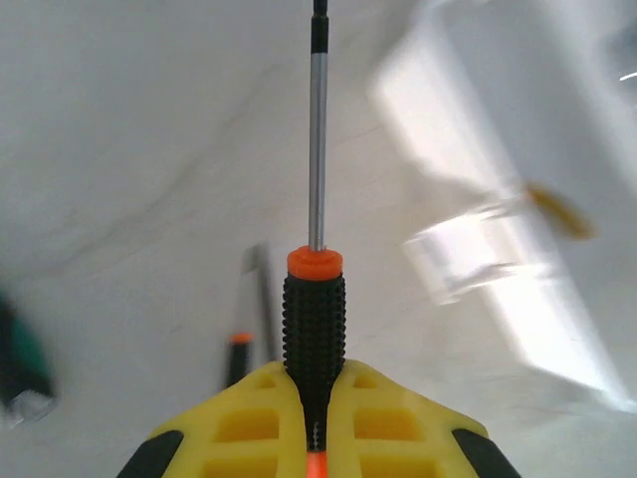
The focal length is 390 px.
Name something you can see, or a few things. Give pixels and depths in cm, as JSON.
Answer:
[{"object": "held screwdriver", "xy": [316, 319], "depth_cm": 8.0}]

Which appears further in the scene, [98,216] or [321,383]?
[98,216]

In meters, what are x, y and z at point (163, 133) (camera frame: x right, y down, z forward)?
(-0.083, -0.059, 0.217)

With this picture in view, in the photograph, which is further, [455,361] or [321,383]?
[455,361]

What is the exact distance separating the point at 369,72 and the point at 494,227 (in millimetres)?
129

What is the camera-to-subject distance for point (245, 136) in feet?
0.759

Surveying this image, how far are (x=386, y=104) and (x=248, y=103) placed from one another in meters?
0.089

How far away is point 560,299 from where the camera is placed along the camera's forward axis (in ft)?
1.002

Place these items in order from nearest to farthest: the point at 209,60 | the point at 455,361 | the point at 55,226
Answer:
the point at 55,226 < the point at 209,60 < the point at 455,361

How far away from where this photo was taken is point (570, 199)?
310 millimetres

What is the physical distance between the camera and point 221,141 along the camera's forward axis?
0.227m

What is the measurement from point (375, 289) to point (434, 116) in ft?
0.367

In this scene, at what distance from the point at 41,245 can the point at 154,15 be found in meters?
0.139

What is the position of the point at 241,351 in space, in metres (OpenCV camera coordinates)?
(-0.040, 0.062, 0.220)

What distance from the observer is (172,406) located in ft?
0.704

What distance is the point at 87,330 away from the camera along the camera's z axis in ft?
0.663

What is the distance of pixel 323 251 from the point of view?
0.084 m

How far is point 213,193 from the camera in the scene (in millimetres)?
225
